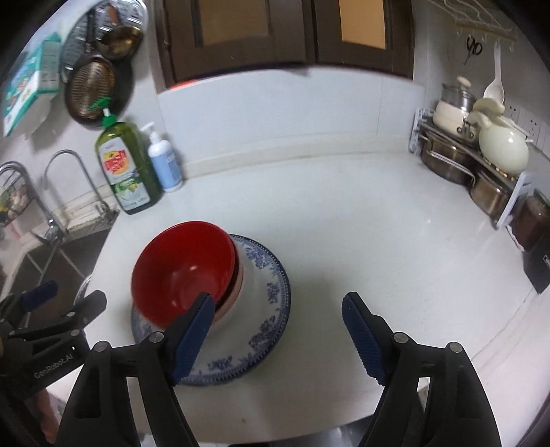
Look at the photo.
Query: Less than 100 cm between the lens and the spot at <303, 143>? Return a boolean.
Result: True
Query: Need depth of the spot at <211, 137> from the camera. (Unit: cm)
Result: Approx. 46.5 cm
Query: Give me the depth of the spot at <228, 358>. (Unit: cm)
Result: Approx. 18.9 cm
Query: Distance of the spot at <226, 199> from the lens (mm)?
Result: Approx. 426 mm
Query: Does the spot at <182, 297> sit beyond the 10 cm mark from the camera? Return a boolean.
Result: True
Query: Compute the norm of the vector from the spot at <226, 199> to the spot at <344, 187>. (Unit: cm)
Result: Approx. 24.7 cm
